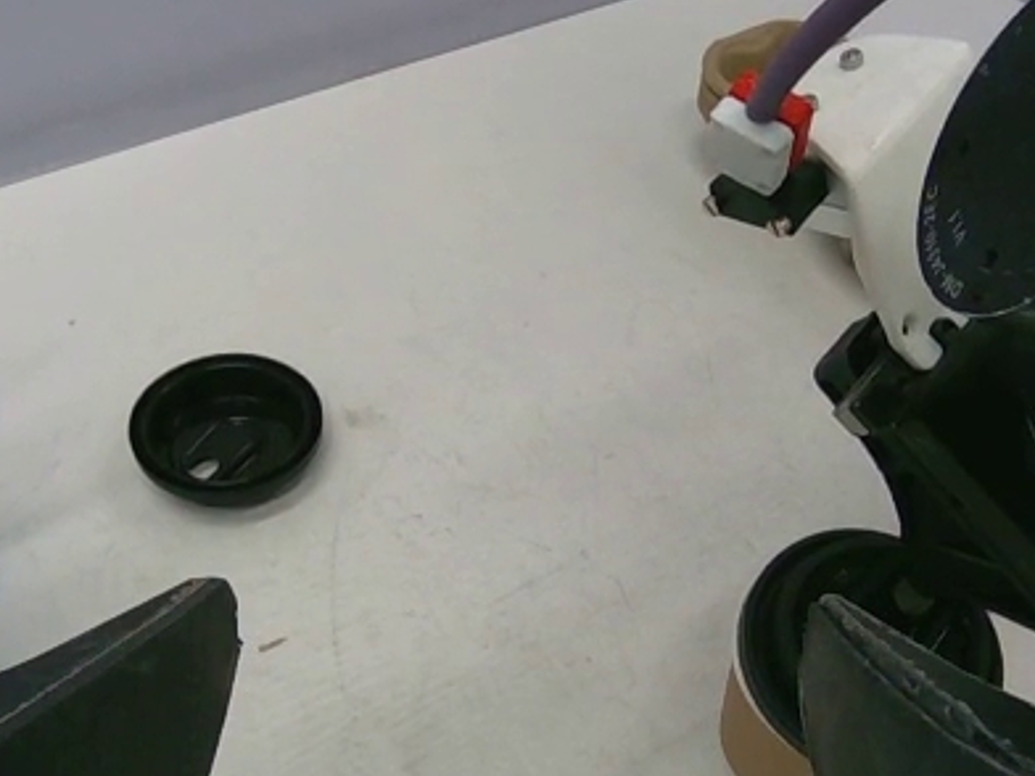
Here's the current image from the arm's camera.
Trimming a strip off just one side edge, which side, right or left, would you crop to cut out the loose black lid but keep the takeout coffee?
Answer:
Left.
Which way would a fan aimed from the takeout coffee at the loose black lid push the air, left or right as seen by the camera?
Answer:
Left.
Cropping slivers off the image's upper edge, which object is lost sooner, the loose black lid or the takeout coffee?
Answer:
The loose black lid.
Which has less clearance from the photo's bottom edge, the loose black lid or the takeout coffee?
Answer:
The takeout coffee.
